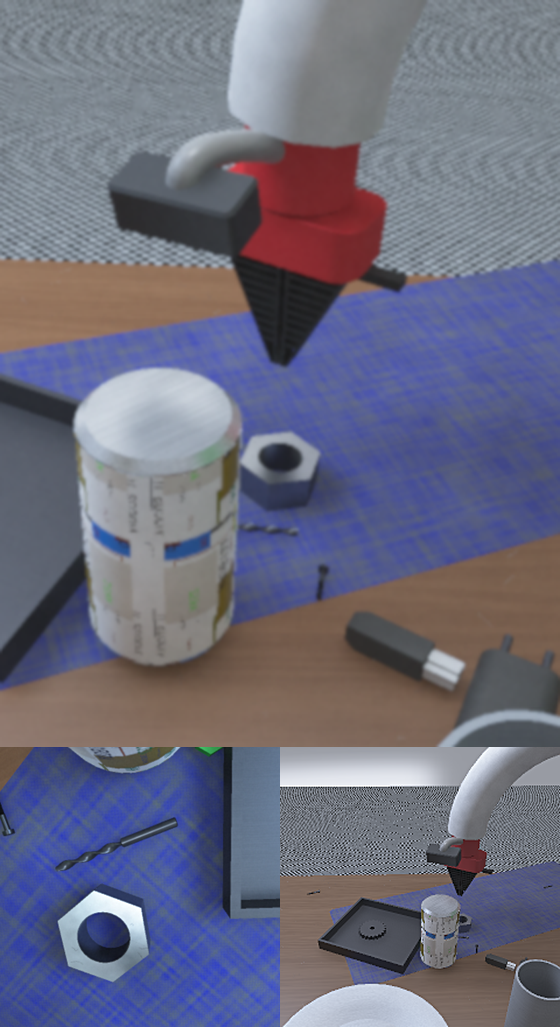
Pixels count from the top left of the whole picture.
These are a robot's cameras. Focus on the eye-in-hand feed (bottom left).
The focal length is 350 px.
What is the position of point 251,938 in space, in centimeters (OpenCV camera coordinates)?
(5.7, 2.6, 17.6)

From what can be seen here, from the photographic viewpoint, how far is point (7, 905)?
7.16 inches

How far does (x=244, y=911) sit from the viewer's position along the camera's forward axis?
153mm

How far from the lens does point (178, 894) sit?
17.5cm

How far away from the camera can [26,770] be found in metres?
0.170

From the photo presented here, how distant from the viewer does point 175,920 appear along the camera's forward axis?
177 mm

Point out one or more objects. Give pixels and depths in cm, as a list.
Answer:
- nut (98,954): 17.1 cm
- bolt (2,816): 17.0 cm

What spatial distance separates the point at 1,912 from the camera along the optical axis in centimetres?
18.3

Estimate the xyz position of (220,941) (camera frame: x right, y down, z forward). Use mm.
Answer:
(42, 28, 178)

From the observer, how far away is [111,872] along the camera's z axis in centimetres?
17.5

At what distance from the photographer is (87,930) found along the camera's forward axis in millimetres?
181
